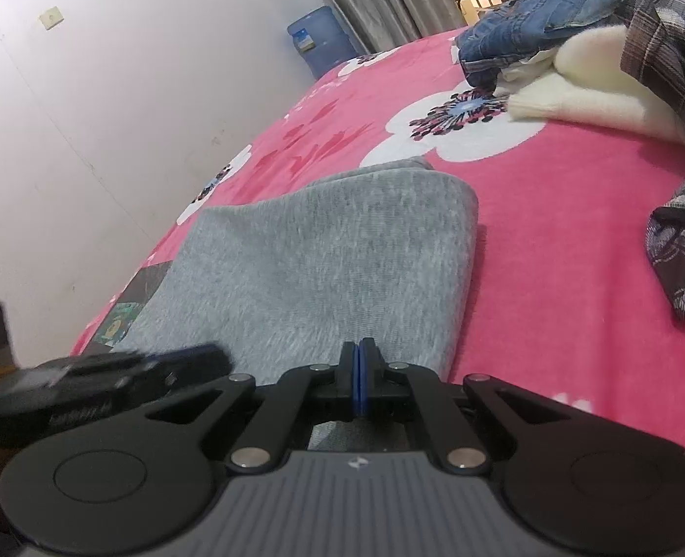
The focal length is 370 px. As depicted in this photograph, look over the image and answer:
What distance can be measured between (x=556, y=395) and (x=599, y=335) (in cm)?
3.2

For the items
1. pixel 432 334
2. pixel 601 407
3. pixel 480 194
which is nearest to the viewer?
pixel 601 407

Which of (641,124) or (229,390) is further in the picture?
(641,124)

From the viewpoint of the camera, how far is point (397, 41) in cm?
156.2

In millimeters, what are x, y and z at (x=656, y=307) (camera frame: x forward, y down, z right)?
(110, 11, 129)

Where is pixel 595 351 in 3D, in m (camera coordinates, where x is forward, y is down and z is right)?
(0.116, 0.028, 0.099)

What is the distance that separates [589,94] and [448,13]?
1.697 metres

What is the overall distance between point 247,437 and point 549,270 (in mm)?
153

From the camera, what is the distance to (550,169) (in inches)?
8.15

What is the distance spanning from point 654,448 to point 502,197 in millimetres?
192

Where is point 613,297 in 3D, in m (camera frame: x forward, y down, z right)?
(0.126, 0.007, 0.116)

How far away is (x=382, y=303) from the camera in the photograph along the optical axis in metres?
0.160

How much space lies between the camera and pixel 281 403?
0.081m

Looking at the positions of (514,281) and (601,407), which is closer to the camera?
(601,407)

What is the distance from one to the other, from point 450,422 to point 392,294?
9.2cm

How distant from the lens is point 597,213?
0.160 m

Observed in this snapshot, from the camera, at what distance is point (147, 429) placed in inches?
2.46

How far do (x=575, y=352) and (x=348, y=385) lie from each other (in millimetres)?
93

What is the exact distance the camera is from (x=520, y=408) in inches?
3.02

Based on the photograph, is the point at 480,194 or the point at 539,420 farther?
the point at 480,194

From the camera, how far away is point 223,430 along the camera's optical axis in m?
0.072

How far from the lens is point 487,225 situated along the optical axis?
204 mm

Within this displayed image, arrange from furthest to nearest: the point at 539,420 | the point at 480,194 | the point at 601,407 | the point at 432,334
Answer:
1. the point at 480,194
2. the point at 432,334
3. the point at 601,407
4. the point at 539,420
